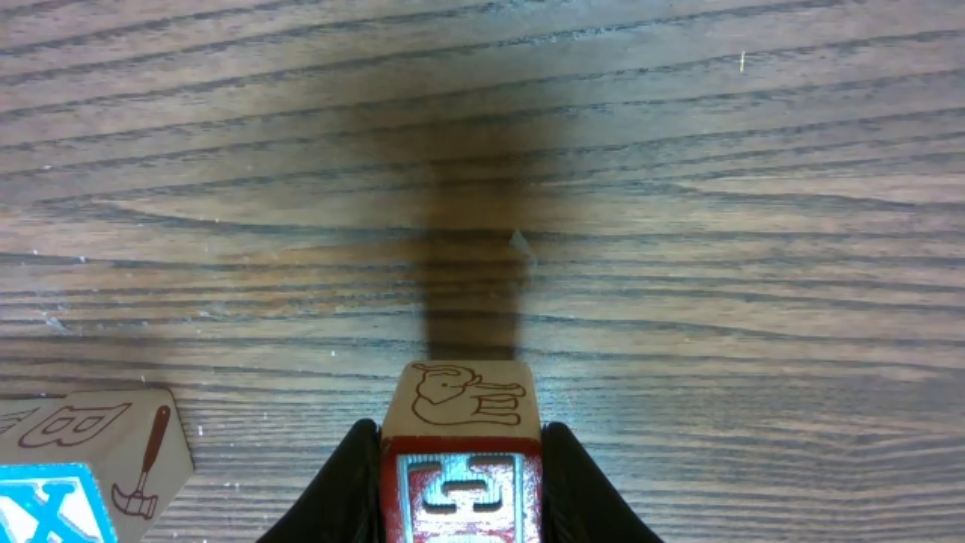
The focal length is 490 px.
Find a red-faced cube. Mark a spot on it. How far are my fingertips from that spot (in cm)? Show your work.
Where the fingertips would meet: at (477, 449), depth ≈ 9.5 cm
Red-faced cube: at (460, 429), depth ≈ 8.6 cm
Ahead = object depth − fingertip depth = 8.6 − 9.5 = -0.9 cm
Right of the fingertips ≈ -0.3 cm
Down from the fingertips ≈ -0.7 cm
Distance = √(ahead² + right² + down²) = √((-0.9)² + (-0.3)² + (-0.7)²) = 1.2 cm
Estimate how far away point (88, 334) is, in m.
0.13
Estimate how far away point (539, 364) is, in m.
0.13
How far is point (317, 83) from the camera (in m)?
0.11
